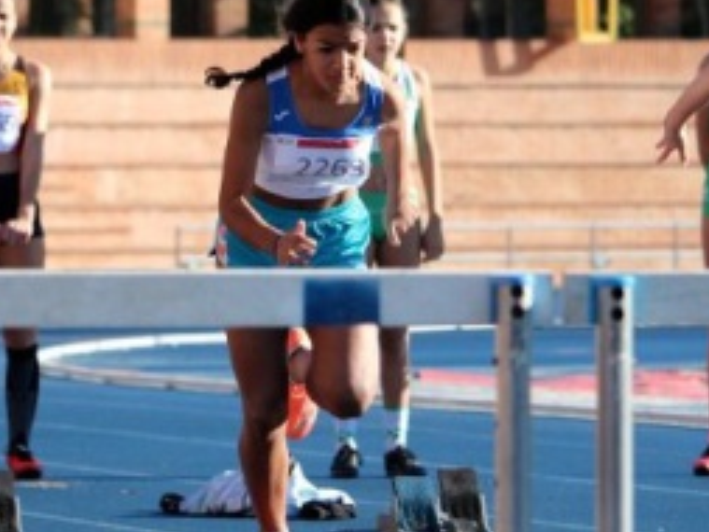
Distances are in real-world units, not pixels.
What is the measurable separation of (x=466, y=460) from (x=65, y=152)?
28.8 m

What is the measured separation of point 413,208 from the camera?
1139cm

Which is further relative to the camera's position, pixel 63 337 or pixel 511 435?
pixel 63 337

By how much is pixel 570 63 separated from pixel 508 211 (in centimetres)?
268

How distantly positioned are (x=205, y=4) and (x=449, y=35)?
373 centimetres

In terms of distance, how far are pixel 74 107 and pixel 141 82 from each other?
1083mm

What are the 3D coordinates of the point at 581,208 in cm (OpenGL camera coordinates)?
(301, 76, -4800)

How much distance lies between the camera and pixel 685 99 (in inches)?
436

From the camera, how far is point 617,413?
714cm

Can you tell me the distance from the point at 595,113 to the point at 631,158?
850 mm

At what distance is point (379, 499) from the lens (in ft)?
47.5

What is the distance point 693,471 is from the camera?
52.5 feet

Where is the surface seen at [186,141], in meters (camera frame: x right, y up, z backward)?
(-2.17, 1.61, -46.61)

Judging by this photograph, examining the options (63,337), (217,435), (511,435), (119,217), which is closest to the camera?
(511,435)

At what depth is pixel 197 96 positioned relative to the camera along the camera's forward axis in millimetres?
46916

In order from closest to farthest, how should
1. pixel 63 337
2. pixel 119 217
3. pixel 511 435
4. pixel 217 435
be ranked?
pixel 511 435 → pixel 217 435 → pixel 63 337 → pixel 119 217

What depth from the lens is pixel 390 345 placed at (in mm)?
15339

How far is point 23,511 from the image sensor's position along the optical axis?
45.9 ft

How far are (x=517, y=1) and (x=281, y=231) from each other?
43.7 metres

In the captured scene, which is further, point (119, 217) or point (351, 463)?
point (119, 217)

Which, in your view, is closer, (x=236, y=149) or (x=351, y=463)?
(x=236, y=149)

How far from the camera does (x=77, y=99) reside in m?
46.3

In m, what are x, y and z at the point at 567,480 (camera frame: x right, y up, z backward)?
(0.93, -0.94, -15.79)
